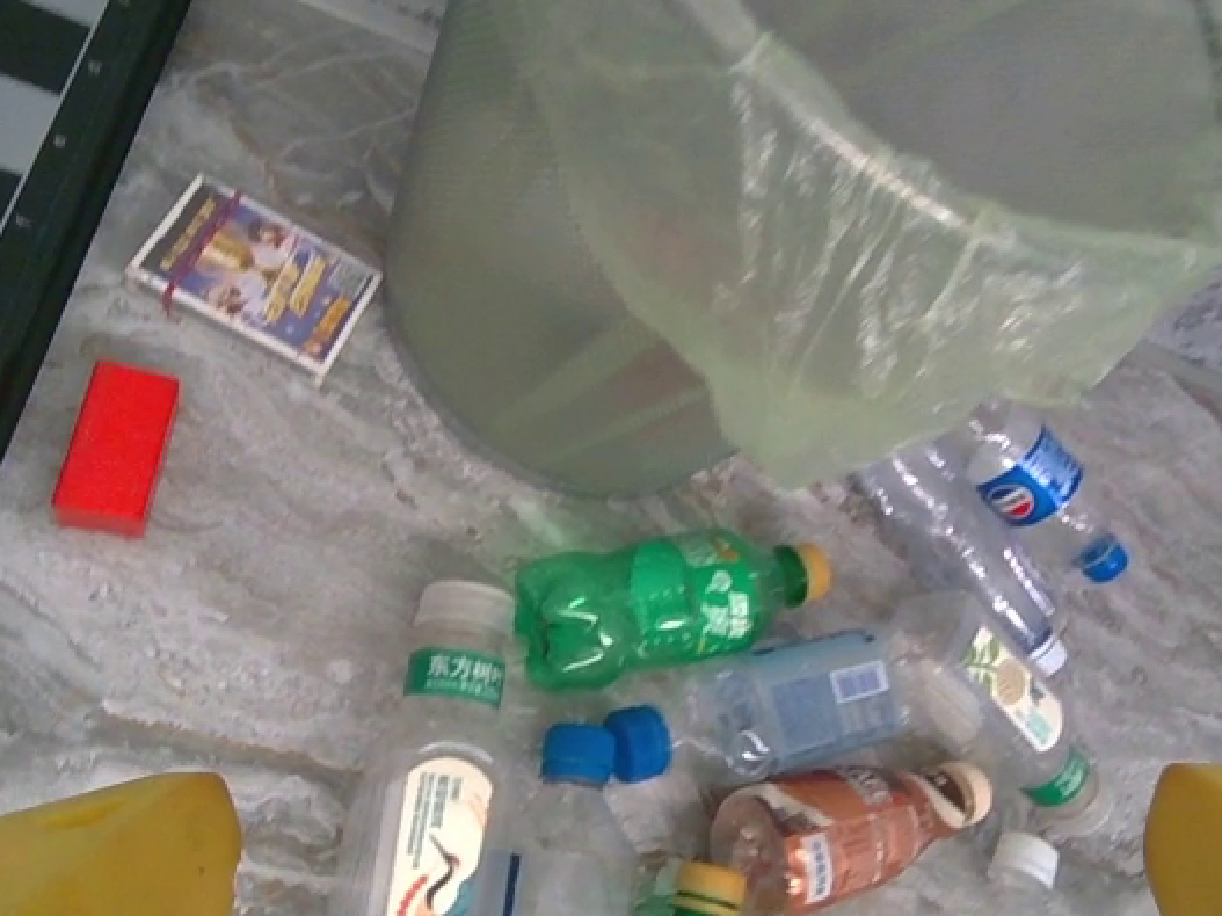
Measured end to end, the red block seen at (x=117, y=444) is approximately 6.4 cm.
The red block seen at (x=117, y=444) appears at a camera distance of 34.0 cm.
